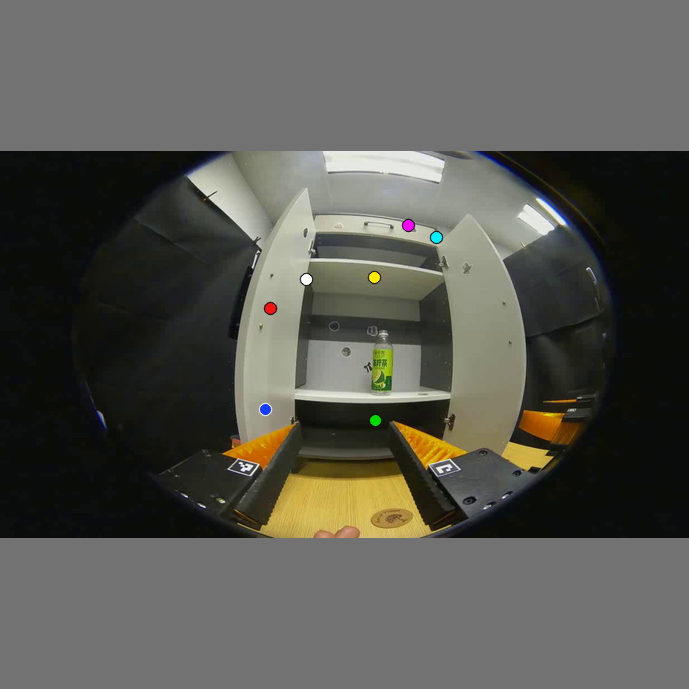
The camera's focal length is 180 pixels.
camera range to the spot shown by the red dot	0.24 m
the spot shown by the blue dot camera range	0.23 m
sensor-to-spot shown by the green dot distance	0.68 m
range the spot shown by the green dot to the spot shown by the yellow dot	0.63 m
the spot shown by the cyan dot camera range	0.51 m
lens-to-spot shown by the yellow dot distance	0.57 m
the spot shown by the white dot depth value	0.56 m
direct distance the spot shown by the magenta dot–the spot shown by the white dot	0.47 m
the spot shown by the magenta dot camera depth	0.52 m
